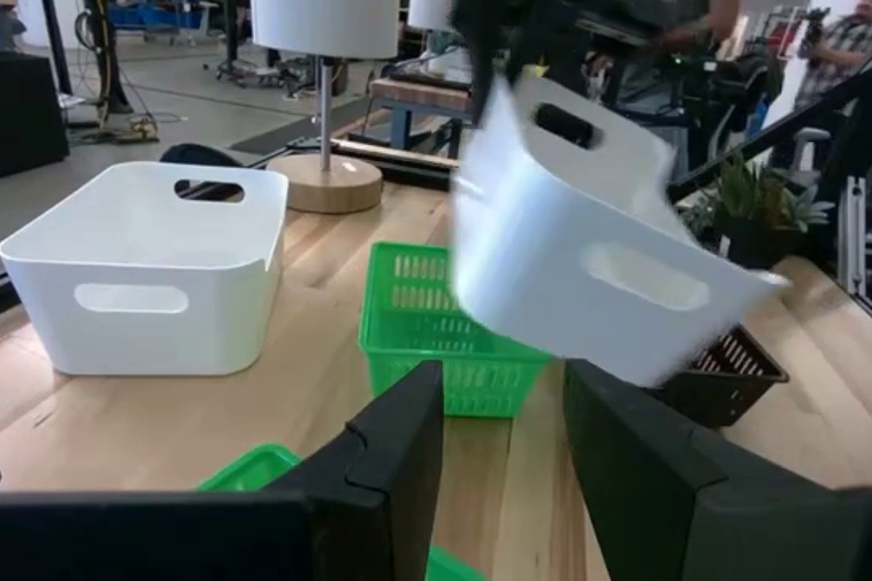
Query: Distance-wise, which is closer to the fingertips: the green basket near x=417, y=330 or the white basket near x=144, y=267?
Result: the white basket
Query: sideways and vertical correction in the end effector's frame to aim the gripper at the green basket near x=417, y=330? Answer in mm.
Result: 47 millimetres left, 112 millimetres down
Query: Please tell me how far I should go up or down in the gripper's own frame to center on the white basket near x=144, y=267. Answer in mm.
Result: 28 millimetres down
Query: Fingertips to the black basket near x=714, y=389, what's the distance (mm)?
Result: ~268 millimetres
